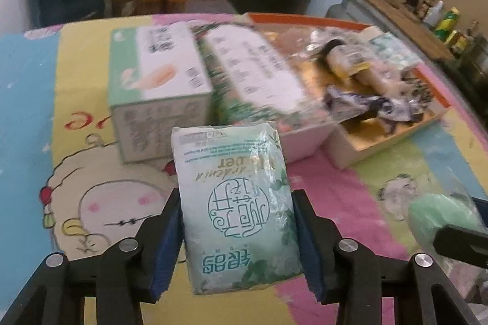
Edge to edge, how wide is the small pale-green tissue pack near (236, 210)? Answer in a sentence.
My estimate is 47 millimeters.
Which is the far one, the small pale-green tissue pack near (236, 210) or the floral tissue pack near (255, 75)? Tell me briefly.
Farther: the floral tissue pack
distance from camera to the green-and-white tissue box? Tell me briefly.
153 millimeters.
